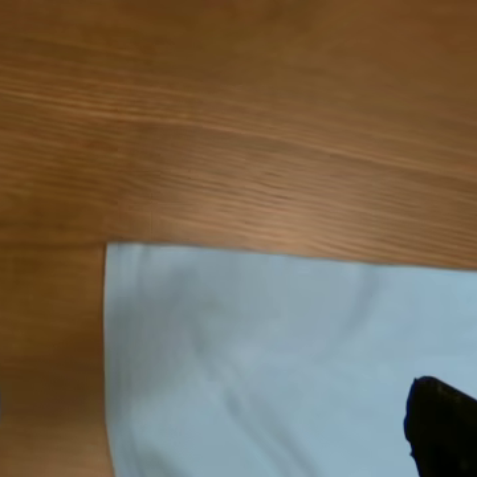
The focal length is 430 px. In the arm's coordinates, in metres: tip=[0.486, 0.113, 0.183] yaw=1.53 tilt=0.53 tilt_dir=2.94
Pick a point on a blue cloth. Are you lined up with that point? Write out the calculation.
Blue cloth: pixel (272, 349)
Where the gripper would land: (175, 309)
Gap right in the image ~ 0.065 m
Gap up in the image ~ -0.026 m
Image right, in the arm's axes = (cos(yaw), sin(yaw)) = (cos(1.53), sin(1.53)) = (0.041, 0.999)
Image up, in the arm's axes = (-sin(yaw), cos(yaw)) = (-0.999, 0.041)
Move = gap right * image right + gap up * image up = 0.065 * (0.041, 0.999) + (-0.026) * (-0.999, 0.041) = (0.029, 0.064) m
Goal = tip + move = (0.486, 0.113) + (0.029, 0.064) = (0.515, 0.177) m
Length of the move = sqrt(0.029**2 + 0.064**2) = 0.070 m
Lined up (within 0.02 m)? 0.070 >= 0.02, so no
